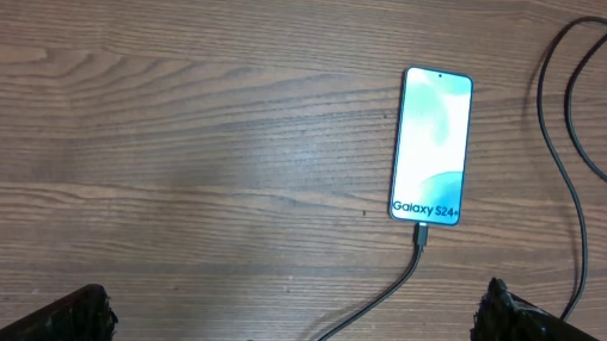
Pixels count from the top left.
What is the distance between the camera and pixel (503, 261)? ~414 mm
What is the distance between the camera and pixel (549, 8)? ~437 mm
What is the distance between the camera and pixel (547, 61)? ~432 mm
What is the distance between the camera and pixel (431, 67)? ~411 mm
What is the distance between the camera and pixel (226, 116)? ~376 mm
What is the distance between the camera and pixel (477, 248)? ~410 mm
i need the depth for pixel (378, 168) ~397 mm
Taking depth into account, what's the distance between pixel (226, 116) and pixel (547, 61)? ~359 mm
